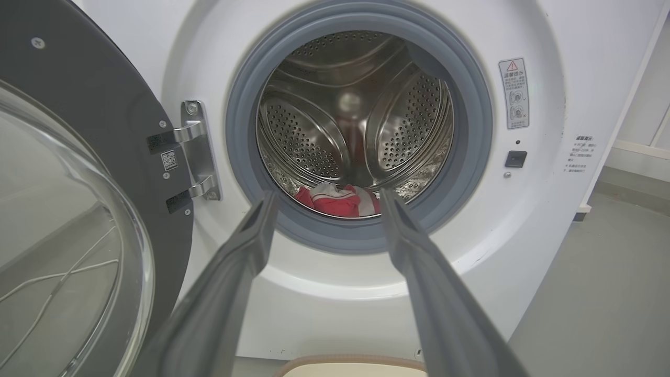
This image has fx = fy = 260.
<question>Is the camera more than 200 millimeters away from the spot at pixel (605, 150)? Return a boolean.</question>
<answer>true</answer>
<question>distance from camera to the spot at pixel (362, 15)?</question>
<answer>270 millimeters</answer>
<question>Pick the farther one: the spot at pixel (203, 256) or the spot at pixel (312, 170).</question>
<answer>the spot at pixel (312, 170)</answer>
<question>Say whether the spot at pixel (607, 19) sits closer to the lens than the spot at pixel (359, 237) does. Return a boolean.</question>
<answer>true</answer>
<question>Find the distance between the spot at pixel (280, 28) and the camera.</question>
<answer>282 millimeters</answer>
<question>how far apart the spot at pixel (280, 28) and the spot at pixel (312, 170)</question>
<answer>534 millimeters</answer>
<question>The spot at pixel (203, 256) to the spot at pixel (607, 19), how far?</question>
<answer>579 millimeters</answer>
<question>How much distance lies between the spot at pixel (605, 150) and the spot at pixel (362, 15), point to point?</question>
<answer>331 millimeters</answer>
